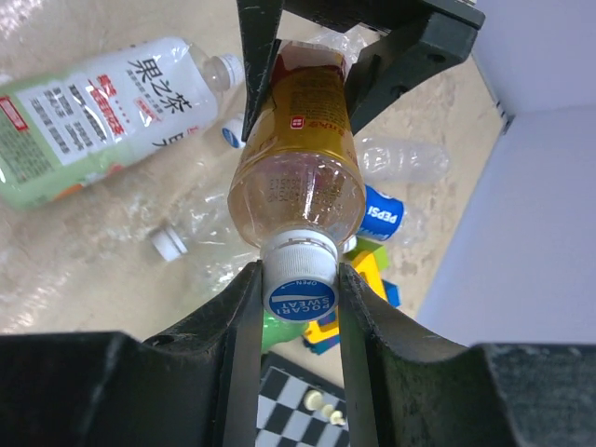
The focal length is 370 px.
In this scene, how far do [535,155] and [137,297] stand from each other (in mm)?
743

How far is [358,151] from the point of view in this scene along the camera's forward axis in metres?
0.46

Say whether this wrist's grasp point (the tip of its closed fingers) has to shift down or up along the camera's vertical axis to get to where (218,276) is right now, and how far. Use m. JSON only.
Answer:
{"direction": "down", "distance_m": 0.029}

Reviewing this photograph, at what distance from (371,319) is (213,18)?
1.290 feet

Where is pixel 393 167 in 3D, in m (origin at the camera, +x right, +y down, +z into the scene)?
(0.116, -0.082, 0.483)

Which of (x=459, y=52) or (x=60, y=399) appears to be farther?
(x=459, y=52)

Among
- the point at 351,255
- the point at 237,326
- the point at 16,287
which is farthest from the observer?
the point at 351,255

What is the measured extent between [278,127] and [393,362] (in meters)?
0.14

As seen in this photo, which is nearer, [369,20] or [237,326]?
[237,326]

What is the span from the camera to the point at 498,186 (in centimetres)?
72.5

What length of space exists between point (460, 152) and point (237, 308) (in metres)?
0.68

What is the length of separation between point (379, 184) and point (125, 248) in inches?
12.99

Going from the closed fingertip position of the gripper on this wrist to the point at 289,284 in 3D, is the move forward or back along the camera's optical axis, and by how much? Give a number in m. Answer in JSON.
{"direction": "back", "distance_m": 0.032}

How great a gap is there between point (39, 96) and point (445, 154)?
1.622 ft

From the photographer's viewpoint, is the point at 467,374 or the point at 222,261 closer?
the point at 467,374

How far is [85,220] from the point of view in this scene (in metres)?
0.33

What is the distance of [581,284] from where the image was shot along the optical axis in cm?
54.3

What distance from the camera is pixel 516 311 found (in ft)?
1.91

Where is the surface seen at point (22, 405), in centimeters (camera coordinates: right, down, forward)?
(-2.4, 1.5, 3.1)

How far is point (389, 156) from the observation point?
1.554 ft

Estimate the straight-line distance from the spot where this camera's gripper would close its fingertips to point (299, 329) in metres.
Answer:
0.27

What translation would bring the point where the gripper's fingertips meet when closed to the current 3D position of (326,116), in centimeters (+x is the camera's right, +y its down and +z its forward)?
(1.1, -6.9, 1.8)

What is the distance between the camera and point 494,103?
29.18 inches

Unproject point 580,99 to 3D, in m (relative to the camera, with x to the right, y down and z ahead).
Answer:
(0.532, -0.251, 0.699)

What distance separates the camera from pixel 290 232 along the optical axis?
14.1 cm

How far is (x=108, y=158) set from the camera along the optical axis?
270 millimetres

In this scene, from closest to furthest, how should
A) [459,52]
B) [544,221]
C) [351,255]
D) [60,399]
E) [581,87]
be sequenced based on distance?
[60,399] < [459,52] < [351,255] < [544,221] < [581,87]
